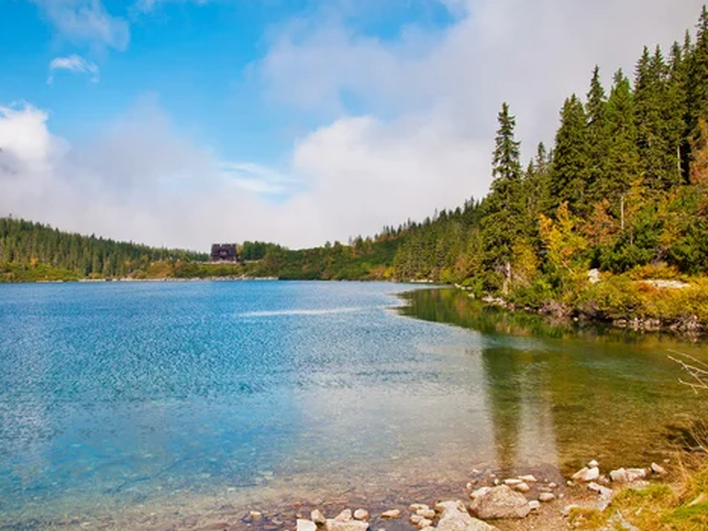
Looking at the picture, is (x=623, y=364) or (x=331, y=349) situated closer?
(x=623, y=364)

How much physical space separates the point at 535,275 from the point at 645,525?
67.1 metres

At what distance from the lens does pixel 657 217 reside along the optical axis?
58.3m

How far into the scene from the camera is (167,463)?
57.0ft

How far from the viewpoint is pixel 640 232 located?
58.5 metres

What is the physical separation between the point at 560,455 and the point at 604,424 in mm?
4792

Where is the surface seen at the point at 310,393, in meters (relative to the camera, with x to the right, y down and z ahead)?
(-2.31, 6.70, 27.62)

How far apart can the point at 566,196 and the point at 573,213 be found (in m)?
2.72

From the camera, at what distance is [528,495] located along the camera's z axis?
14.1 m

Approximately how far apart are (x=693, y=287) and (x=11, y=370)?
54.5 m

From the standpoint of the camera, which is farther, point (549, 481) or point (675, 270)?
point (675, 270)

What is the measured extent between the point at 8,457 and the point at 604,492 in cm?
1906

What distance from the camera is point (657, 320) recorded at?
5277cm

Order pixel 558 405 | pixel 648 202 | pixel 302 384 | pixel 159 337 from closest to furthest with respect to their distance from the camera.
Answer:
pixel 558 405 < pixel 302 384 < pixel 159 337 < pixel 648 202

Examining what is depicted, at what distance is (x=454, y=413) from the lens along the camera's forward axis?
2297 cm

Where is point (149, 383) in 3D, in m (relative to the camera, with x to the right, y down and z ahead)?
(-11.95, 6.86, 30.65)

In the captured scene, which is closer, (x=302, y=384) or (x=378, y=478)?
(x=378, y=478)

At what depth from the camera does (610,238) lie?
65.3m

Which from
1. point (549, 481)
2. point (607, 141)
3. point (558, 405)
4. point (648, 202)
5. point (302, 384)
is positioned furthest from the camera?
point (607, 141)

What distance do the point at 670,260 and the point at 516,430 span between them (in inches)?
1760

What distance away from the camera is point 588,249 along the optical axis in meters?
68.0

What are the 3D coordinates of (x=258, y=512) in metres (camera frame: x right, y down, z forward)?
(-2.45, 6.32, 13.48)

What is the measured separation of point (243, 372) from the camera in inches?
1321
